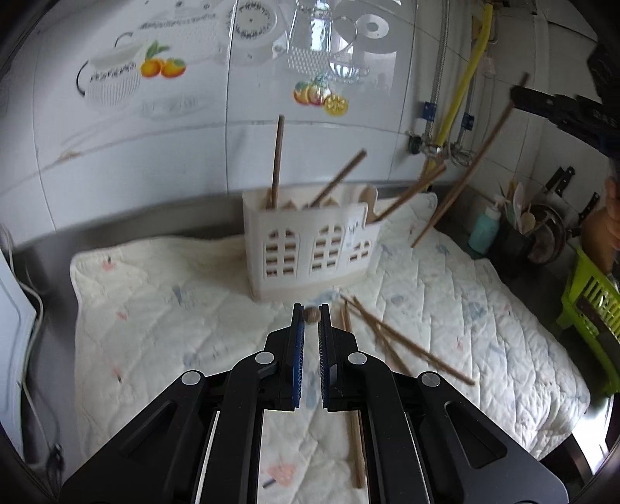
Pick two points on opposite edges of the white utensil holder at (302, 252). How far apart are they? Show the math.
Actual size ≈ 15.5 cm
Opposite edges: (310, 186), (318, 293)
Apparent size = √((318 − 310)² + (293 − 186)²) = 107 px
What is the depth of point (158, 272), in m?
0.32
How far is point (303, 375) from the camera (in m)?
0.25
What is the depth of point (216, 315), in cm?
29.7
